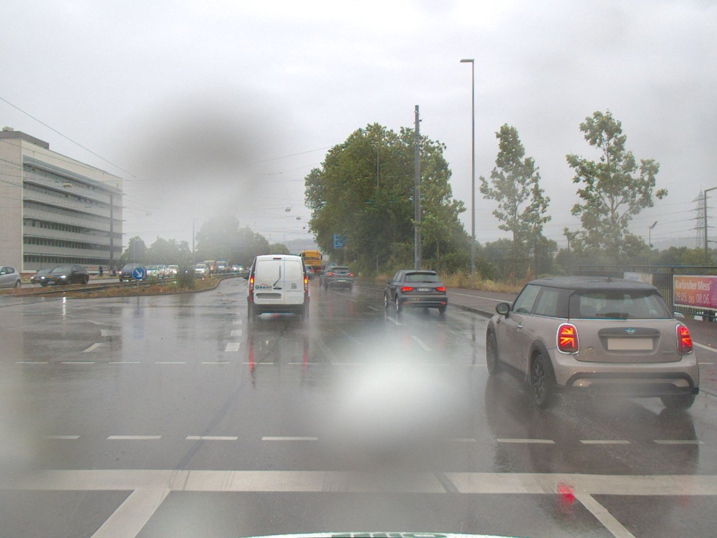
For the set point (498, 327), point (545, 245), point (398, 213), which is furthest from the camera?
point (398, 213)

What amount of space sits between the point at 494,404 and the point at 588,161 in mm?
20124

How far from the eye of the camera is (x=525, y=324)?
29.7ft

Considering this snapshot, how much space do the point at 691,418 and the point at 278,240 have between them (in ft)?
44.5

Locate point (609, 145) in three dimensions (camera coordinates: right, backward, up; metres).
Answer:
(9.11, -26.38, 4.28)

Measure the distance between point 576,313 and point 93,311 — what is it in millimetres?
29852

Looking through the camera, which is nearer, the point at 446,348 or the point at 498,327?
the point at 498,327

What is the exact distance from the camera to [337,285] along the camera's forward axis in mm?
43138

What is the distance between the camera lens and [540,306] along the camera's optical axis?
760cm

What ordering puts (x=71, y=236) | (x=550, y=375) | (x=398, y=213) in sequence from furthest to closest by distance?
1. (x=398, y=213)
2. (x=71, y=236)
3. (x=550, y=375)

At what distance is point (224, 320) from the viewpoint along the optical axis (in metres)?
19.6

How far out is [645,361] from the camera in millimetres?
7353

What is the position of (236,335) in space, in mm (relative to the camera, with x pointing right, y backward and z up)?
(-2763, -16376, -1424)

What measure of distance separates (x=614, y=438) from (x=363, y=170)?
6099 cm

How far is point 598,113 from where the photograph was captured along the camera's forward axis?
26978 mm

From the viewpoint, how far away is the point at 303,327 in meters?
18.2

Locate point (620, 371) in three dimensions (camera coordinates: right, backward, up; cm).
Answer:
(263, -730, -98)

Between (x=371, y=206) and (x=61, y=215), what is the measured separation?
34.2 meters

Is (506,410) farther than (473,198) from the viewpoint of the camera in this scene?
No

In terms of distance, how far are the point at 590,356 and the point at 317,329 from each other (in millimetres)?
11032

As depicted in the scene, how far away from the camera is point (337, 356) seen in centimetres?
1246

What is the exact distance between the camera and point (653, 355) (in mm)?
6920

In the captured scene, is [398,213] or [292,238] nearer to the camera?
[292,238]
